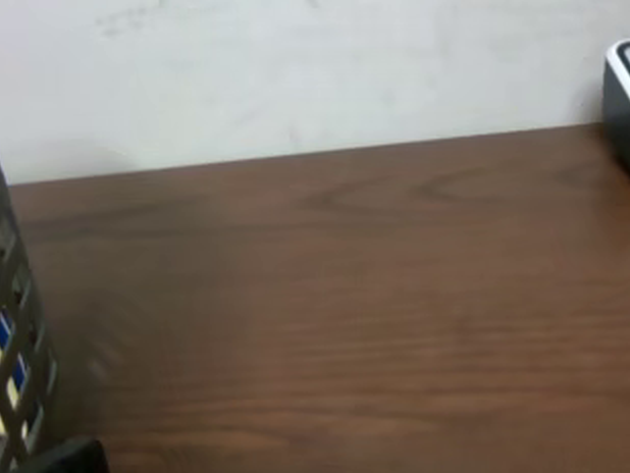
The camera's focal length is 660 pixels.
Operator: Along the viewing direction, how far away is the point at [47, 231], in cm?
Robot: 55.6 cm
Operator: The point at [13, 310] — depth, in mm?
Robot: 307 mm
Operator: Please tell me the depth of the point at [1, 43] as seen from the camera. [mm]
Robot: 592 mm
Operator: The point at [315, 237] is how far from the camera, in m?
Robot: 0.482 m
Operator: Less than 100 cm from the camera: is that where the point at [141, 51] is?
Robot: yes
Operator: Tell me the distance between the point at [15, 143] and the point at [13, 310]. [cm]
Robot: 37.3 cm
